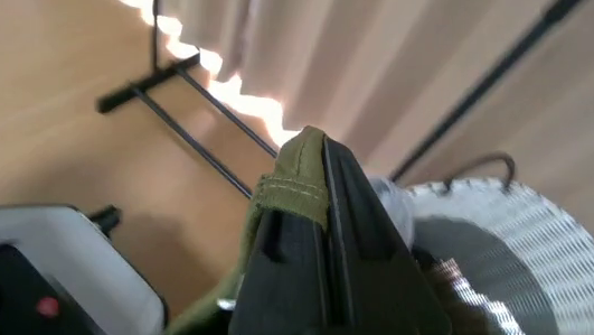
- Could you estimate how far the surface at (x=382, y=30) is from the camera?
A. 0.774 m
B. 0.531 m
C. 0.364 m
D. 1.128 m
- A
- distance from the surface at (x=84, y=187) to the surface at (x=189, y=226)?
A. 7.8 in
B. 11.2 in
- B
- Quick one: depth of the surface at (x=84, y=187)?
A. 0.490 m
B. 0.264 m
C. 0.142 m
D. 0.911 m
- D
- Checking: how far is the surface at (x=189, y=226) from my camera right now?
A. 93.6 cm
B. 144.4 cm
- A
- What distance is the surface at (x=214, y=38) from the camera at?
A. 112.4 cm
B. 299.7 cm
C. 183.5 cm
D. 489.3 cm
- A
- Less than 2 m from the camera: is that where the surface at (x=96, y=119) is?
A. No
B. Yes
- B
